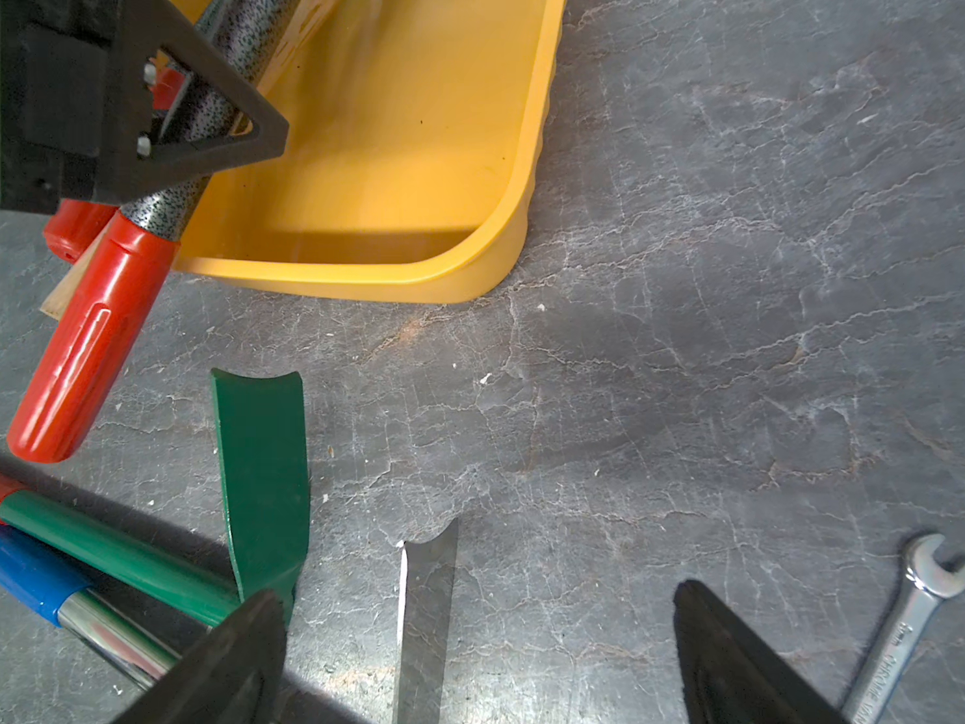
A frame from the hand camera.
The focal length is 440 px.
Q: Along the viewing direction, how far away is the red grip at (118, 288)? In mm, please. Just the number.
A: 184
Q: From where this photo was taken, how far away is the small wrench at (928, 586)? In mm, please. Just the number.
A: 169
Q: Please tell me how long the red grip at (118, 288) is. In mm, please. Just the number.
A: 106
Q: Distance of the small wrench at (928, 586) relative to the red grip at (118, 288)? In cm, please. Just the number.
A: 34.5
